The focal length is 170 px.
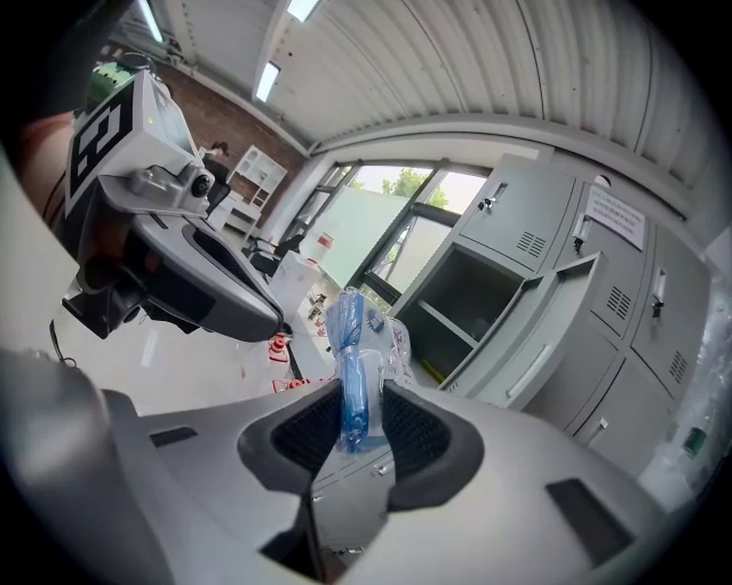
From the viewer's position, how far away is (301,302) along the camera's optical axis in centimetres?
162.4

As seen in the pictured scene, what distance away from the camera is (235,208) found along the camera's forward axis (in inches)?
122.41

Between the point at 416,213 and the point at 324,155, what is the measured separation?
2906 mm

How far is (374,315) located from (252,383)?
3.486 ft

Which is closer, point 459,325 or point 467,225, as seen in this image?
point 467,225

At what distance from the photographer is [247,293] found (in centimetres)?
8.9

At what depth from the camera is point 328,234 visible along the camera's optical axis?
146.0 centimetres

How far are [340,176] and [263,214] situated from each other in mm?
2164

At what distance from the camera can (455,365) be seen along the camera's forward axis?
2.364ft

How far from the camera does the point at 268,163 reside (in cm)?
307.4

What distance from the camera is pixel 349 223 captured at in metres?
2.195

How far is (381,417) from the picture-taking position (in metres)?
0.096

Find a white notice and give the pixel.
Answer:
(618, 215)

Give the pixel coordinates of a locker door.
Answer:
(603, 264)

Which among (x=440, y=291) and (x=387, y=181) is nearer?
(x=440, y=291)

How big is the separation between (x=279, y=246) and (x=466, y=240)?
2361mm

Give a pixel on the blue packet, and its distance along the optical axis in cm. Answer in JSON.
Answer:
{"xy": [347, 333], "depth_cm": 12.0}

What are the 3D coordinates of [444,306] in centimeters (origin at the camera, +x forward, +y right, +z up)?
(80.0, 38.7, -6.0)

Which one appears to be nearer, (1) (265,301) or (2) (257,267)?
(1) (265,301)

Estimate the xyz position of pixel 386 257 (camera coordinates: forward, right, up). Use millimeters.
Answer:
(1692, 208, 369)
